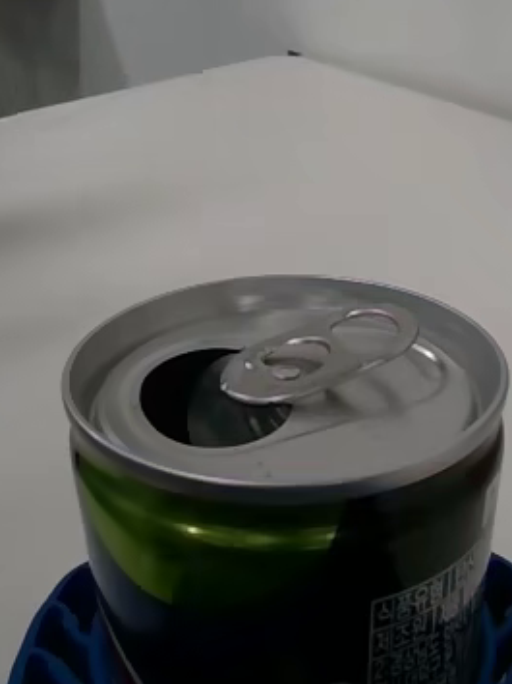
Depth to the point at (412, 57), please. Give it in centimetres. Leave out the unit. 67.1
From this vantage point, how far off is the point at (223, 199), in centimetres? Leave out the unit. 50.0
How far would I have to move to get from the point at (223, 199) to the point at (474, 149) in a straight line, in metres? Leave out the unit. 0.187
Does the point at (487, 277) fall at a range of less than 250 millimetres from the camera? No.
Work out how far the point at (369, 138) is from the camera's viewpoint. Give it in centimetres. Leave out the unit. 57.6
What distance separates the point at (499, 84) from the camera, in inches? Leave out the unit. 23.3
